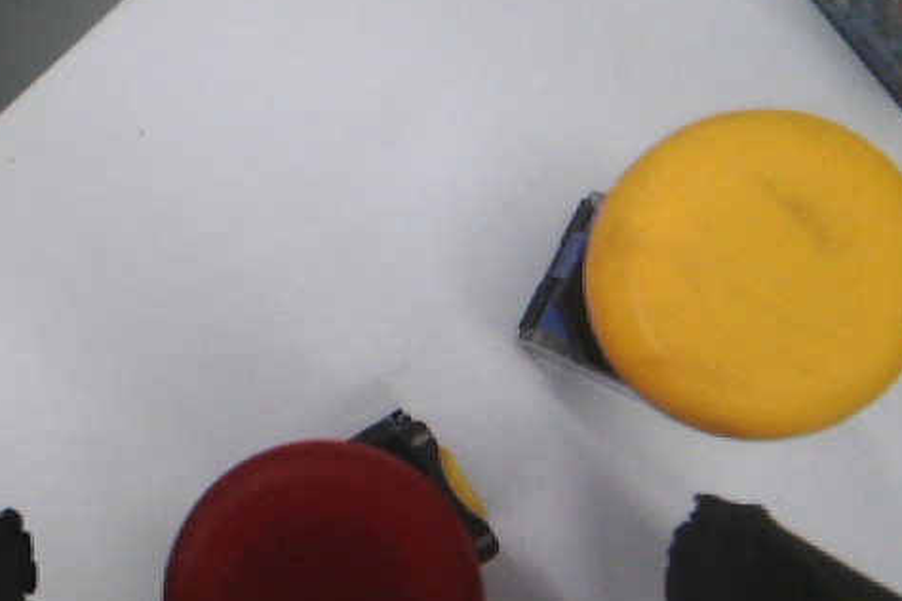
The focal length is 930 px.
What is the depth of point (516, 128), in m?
0.183
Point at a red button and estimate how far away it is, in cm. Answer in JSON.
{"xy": [326, 600], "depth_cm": 10.8}
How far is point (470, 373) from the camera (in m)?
0.182
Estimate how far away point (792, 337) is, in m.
0.106
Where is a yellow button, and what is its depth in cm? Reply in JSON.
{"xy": [762, 248], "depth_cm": 10.6}
